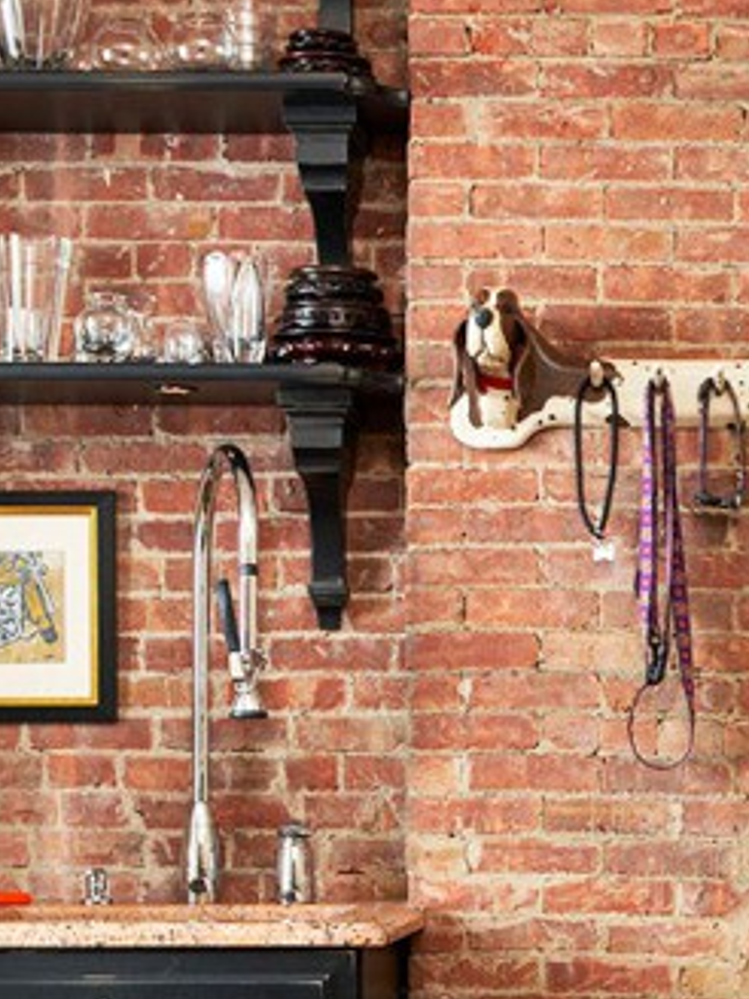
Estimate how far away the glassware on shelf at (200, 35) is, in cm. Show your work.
Endpoints: (196, 7), (196, 70)
Physical span ≈ 10.0 cm
Span in the image = 70 - 7 = 63 px
Focal length ≈ 2350 px
Depth = focal length · physical span / span in the image = 2350 · 10.0 / 63 = 373.0 cm
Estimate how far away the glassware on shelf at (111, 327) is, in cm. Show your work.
Endpoints: (107, 291), (107, 363)
Physical span ≈ 11.7 cm
Span in the image = 363 - 291 = 72 px
Depth = focal length · physical span / span in the image = 2350 · 11.7 / 72 = 381.9 cm
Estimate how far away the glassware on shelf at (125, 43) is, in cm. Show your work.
Endpoints: (81, 52), (161, 52)
Physical span ≈ 12.9 cm
Span in the image = 161 - 81 = 80 px
Depth = focal length · physical span / span in the image = 2350 · 12.9 / 80 = 378.9 cm
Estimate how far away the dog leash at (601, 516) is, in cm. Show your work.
Endpoints: (597, 364), (597, 558)
Physical span ≈ 30.7 cm
Span in the image = 558 - 364 = 194 px
Depth = focal length · physical span / span in the image = 2350 · 30.7 / 194 = 371.9 cm
